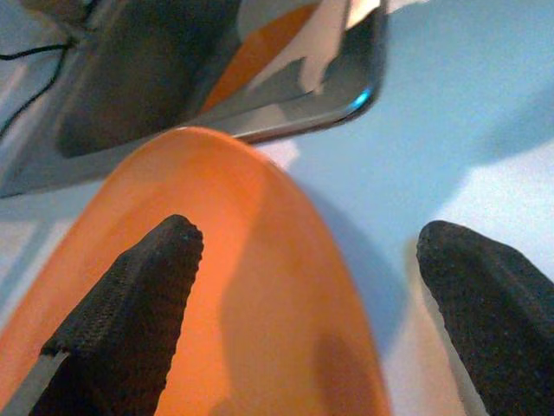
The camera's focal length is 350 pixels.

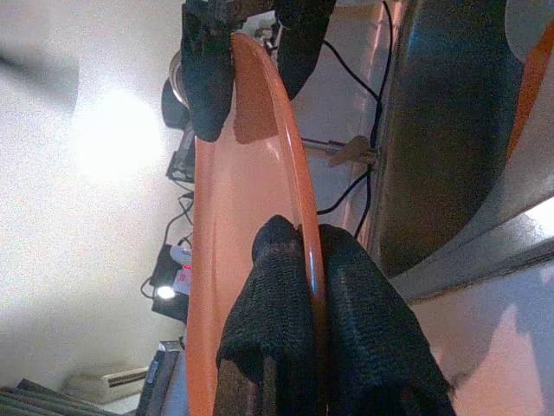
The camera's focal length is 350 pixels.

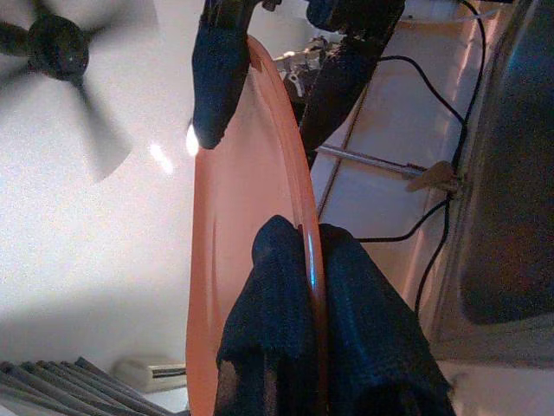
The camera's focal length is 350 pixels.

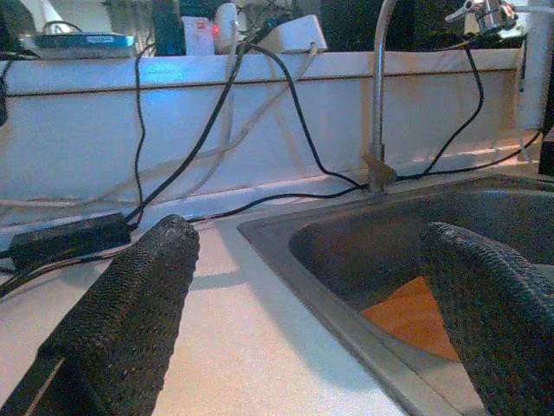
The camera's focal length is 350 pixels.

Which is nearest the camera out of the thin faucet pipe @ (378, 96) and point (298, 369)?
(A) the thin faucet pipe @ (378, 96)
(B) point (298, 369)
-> (B) point (298, 369)
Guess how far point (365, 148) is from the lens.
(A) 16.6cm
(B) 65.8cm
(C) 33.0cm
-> (B) 65.8cm
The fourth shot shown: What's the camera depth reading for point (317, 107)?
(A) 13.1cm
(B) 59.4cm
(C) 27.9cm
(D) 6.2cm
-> (B) 59.4cm
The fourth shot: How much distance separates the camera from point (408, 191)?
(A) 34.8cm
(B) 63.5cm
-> (B) 63.5cm
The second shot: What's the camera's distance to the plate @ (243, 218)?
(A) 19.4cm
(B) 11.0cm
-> (A) 19.4cm
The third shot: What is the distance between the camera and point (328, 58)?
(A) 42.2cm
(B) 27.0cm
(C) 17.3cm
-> (C) 17.3cm
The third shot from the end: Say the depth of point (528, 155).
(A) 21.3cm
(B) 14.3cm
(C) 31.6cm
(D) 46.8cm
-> (B) 14.3cm
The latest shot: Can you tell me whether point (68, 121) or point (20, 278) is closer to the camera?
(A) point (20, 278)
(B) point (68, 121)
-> (A) point (20, 278)
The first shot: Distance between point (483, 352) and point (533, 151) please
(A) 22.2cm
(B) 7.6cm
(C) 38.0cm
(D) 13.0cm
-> (B) 7.6cm
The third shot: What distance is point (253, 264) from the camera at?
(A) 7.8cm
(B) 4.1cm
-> (A) 7.8cm
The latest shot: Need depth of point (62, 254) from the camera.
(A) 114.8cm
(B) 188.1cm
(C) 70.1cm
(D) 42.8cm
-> (D) 42.8cm
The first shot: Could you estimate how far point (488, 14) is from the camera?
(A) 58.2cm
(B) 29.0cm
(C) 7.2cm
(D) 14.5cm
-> (D) 14.5cm
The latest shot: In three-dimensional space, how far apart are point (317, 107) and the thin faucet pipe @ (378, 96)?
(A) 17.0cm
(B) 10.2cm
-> (B) 10.2cm
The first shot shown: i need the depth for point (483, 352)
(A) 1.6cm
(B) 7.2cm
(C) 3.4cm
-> (B) 7.2cm
